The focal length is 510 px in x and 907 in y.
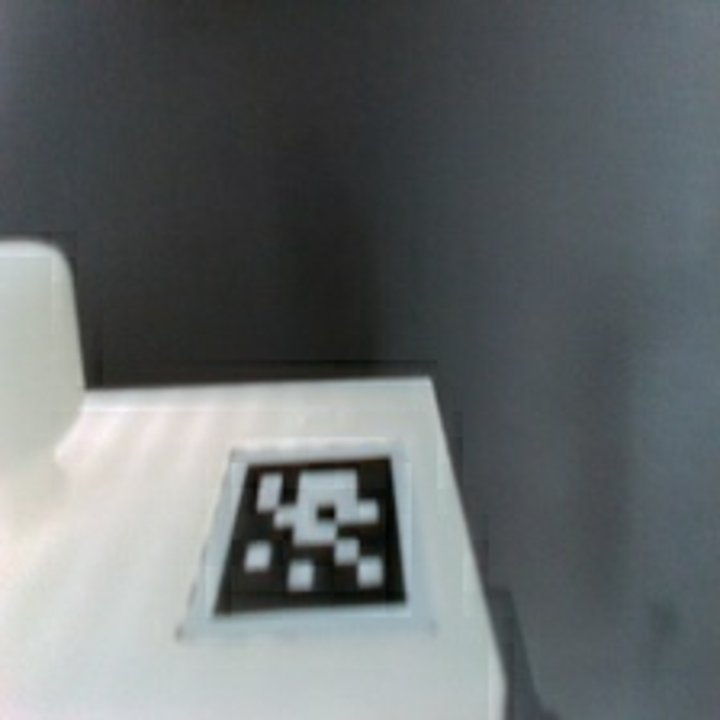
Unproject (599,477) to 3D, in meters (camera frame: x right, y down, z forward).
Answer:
(0.048, 0.014, 0.104)

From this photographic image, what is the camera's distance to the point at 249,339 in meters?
0.10

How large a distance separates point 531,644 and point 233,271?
77mm

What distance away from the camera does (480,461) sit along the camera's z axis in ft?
0.34

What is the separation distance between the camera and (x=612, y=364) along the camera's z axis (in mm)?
99

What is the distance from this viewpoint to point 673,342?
9.8 centimetres

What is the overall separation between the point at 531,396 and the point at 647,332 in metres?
0.02

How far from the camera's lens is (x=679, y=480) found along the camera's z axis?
0.10 metres

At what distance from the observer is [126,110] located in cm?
9.0

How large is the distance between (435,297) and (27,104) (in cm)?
7.6

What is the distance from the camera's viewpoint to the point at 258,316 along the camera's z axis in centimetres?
9.7

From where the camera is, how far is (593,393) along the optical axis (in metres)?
0.10

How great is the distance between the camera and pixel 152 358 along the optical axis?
98mm

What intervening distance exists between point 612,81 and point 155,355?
0.290ft

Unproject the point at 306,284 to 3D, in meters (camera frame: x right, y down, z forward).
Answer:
(-0.011, -0.007, 0.096)

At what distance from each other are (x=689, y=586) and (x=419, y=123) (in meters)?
0.08

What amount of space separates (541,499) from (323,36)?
67 millimetres

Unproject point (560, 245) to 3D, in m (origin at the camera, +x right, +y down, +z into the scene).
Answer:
(0.036, -0.011, 0.095)
